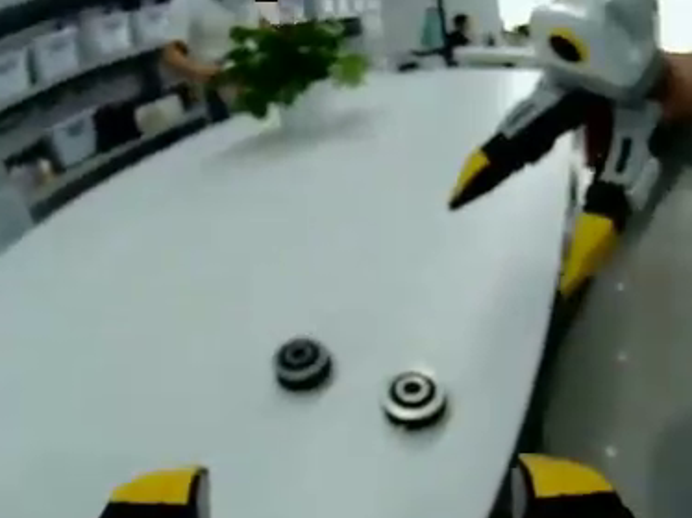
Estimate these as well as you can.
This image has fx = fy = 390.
I'd like the distance from the camera to the point at (60, 461). I need it in cm. Answer in a sentence.
=> From the lens, the point at (60, 461) is about 24 centimeters away.
what's the real distance the point at (69, 171) to the point at (406, 165)
I need it in cm. Answer in a sentence.
=> Between the point at (69, 171) and the point at (406, 165), the distance is 192 centimeters.
Report the depth value at the point at (69, 171). I need it in cm. Answer in a sentence.
=> In camera coordinates, the point at (69, 171) has a depth of 169 centimeters.
By what amount is the point at (406, 165) deeper than the point at (235, 234) (cm)? Answer in a sentence.
=> The camera's distance to the point at (406, 165) is greater than its distance to the point at (235, 234) by 10 centimeters.
Which is farther from the spot the photo was taken from, the point at (367, 343) or the point at (365, 93)? Answer in a sentence.
=> Between the point at (367, 343) and the point at (365, 93), the more distant from the lens is the point at (365, 93).
